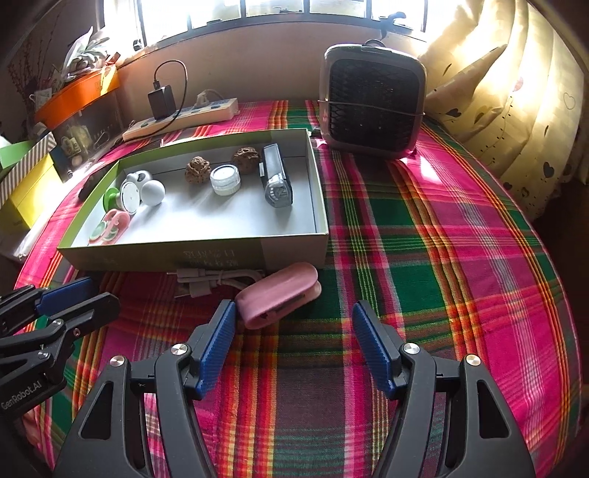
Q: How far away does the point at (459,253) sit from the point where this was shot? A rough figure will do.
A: The distance from the camera to the point at (459,253) is 150 mm.
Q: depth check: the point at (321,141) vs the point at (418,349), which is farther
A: Ranking the point at (321,141) and the point at (418,349) by depth, the farther comes out as the point at (321,141).
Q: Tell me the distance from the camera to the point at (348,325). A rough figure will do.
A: Along the camera's viewing axis, the point at (348,325) is 123 mm out.
